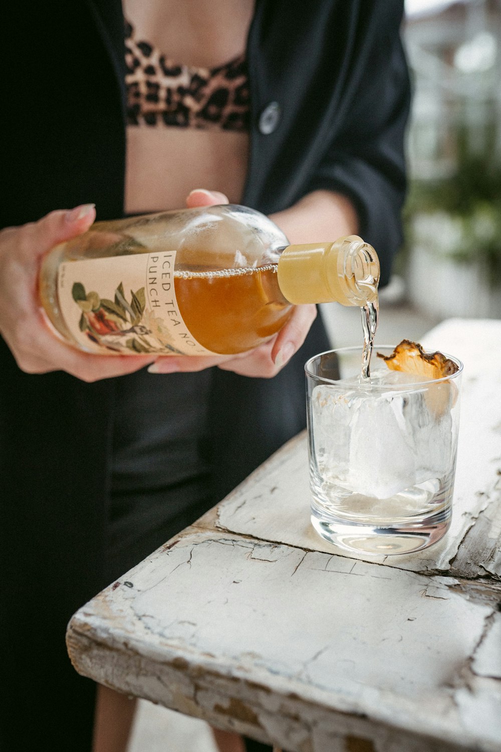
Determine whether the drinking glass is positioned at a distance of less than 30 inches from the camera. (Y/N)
Y

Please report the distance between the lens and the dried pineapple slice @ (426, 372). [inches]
20.1

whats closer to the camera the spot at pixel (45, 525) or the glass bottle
glass bottle

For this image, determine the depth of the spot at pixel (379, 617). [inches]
17.4

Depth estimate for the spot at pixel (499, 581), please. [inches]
18.4

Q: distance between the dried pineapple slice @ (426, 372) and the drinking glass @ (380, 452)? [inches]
2.4

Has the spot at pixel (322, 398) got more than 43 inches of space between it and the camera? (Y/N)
N

